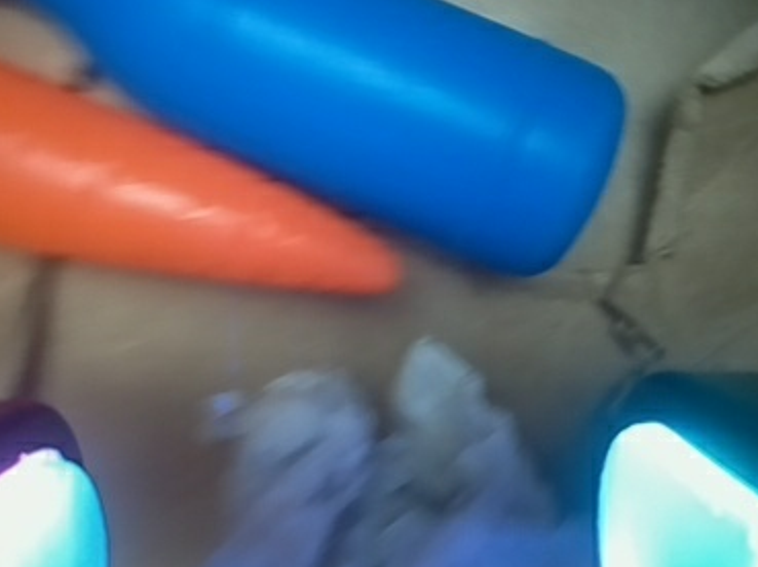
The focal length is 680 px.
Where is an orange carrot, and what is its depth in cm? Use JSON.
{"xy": [81, 165], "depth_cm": 9.5}
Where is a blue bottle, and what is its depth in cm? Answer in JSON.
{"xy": [327, 81], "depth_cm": 9.1}
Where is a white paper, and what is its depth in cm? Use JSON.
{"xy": [376, 535], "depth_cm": 8.3}
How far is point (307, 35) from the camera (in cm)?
9.1
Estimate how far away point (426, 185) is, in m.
0.092
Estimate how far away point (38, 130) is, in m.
0.096
